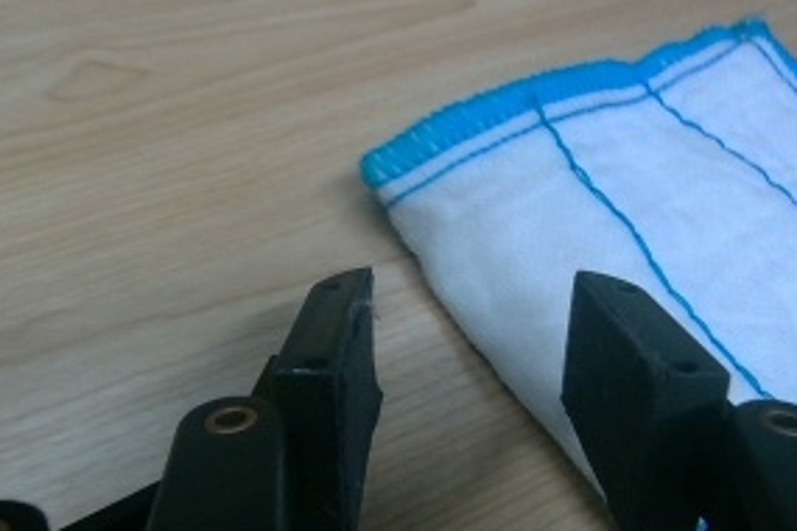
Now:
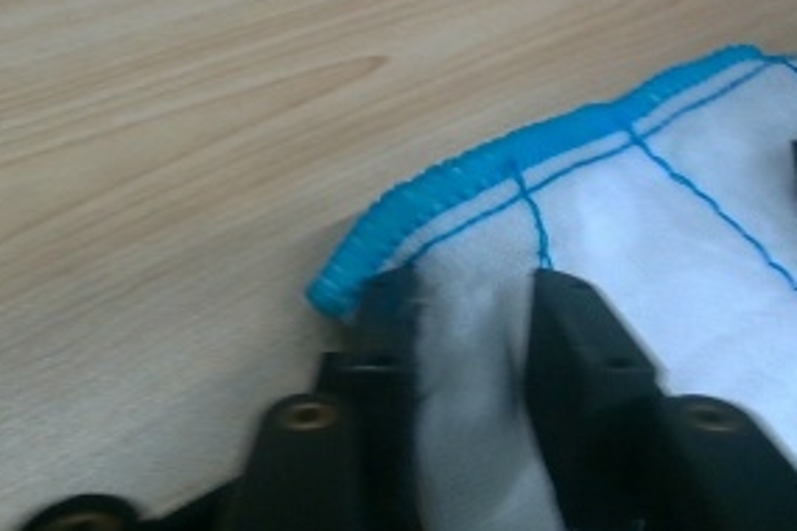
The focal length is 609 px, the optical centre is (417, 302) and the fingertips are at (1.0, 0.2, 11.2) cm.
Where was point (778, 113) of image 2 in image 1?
[759, 79]
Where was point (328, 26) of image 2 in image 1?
out of view
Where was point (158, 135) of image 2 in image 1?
[301, 33]
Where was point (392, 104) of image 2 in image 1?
[481, 33]
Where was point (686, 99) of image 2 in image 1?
[686, 65]
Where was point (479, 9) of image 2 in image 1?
out of view
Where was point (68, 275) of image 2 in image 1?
[236, 119]
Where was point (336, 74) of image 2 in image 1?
[437, 8]
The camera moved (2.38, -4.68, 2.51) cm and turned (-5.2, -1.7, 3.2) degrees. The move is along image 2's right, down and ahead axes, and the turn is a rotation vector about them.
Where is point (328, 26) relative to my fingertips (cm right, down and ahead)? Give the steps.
Same point in image 1: out of view, so can't triangulate
Estimated depth ≈ 14.3 cm
Right of the camera = (x − centre x) × depth / focal length = (328 − 417) × 14.3 / 609 = -2.1 cm
Down from the camera = (y − centre y) × depth / focal length = (26 − 302) × 14.3 / 609 = -6.5 cm
From the fingertips = (right, down, depth) − fingertips = (-2.1, -6.5, 14.3) − (1.0, 0.2, 11.2) = (-3.1, -6.7, 3.1) cm
Would closing now pinch that exact spot? no
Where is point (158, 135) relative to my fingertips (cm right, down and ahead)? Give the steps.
Same point in image 1: (301, 33)
Lens distortion: small
Without the rotation = (301, 33) rotated by (5.2, 1.7, -3.2) degrees = (298, -27)
Shift in y = -27 − 135 = -162 px
Pixels from centre = -27 − 302 = -329 px
Depth = (focal length × move down − pixels from centre × move ahead) / shift = (609 × (-4.68) − (-329) × 2.51) / (-162) = (-2850.12 − (-825.79)) / (-162) = -2024.33 / (-162) = 12.5 cm
Right of the camera = (x − centre x) × depth / focal length = (158 − 417) × 12.5 / 609 = -5.3 cm
Down from the camera = (y − centre y) × depth / focal length = (135 − 302) × 12.5 / 609 = -3.4 cm
From the fingertips = (right, down, depth) − fingertips = (-5.3, -3.4, 12.5) − (1.0, 0.2, 11.2) = (-6.3, -3.6, 1.3) cm
Would closing now pinch that exact spot? no
